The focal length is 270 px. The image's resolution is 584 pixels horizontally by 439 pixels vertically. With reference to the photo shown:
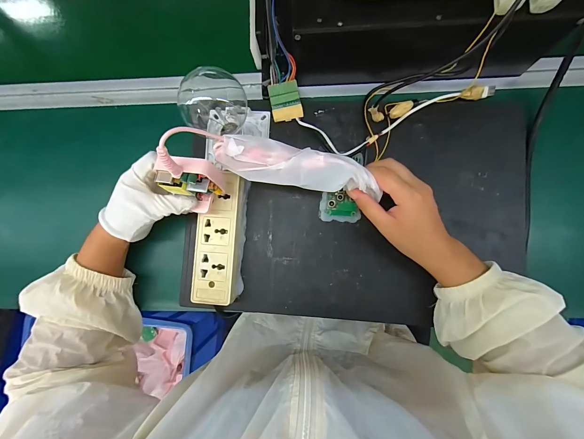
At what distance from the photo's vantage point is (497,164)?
0.349 metres

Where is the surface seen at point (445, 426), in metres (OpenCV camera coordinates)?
(0.154, 0.206, 0.268)

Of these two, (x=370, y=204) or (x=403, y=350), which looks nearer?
(x=370, y=204)

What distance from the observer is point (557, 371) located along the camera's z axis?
0.867 feet

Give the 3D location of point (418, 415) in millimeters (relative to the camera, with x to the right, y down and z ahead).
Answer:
(136, 211, 290)

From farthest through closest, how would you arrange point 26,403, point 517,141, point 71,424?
point 517,141
point 26,403
point 71,424

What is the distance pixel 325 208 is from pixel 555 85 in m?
0.318

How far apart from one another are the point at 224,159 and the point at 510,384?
367 millimetres

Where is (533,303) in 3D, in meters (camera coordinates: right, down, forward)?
(0.228, 0.079, 0.254)

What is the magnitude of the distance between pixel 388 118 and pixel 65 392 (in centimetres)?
48.5

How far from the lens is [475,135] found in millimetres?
357

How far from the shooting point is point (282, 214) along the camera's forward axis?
368 mm

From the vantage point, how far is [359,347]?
0.431m

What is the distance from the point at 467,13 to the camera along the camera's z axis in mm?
267

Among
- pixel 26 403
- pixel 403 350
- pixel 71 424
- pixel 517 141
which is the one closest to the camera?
pixel 71 424

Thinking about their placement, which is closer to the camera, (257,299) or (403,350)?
(257,299)

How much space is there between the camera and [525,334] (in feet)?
0.843

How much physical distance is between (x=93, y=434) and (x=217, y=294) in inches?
6.36

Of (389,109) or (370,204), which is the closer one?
(370,204)

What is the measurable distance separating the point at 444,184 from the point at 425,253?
4.99 inches

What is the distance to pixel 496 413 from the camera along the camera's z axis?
24.6 cm

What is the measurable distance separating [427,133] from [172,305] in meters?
0.419

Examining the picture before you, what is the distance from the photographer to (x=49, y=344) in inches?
12.59
